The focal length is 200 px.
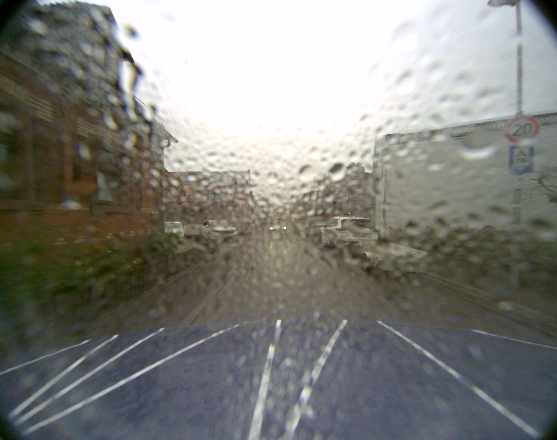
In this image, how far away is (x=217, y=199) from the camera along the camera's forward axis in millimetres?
24721

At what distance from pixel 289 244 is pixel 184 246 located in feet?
21.7

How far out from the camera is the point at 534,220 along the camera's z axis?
27.9 ft

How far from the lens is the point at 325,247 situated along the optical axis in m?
10.8

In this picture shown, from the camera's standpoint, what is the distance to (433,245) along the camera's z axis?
7.07m

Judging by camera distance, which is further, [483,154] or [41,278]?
[483,154]

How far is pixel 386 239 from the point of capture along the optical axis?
9706 mm

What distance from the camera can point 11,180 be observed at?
3373 millimetres

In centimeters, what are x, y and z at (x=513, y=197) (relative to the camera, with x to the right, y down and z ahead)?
(1042, -111, 872)

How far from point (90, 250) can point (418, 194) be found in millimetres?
12892

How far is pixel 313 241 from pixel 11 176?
42.3 feet

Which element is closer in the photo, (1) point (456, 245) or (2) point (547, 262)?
(2) point (547, 262)

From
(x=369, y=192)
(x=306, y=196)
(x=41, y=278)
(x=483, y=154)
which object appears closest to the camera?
(x=41, y=278)

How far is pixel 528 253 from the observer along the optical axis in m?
4.42

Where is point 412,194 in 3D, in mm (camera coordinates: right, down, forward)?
(6907, -1457, 10177)

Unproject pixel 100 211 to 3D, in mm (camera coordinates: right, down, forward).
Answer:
(-4634, -266, 5065)

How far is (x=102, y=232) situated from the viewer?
4962mm

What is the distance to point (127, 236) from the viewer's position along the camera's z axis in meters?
5.80

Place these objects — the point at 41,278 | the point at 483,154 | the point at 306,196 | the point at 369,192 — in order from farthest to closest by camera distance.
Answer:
the point at 306,196, the point at 369,192, the point at 483,154, the point at 41,278

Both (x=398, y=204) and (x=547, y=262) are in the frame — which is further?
(x=398, y=204)

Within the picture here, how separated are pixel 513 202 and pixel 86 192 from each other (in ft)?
51.0

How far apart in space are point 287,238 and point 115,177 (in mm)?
12423

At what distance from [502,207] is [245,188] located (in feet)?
71.7
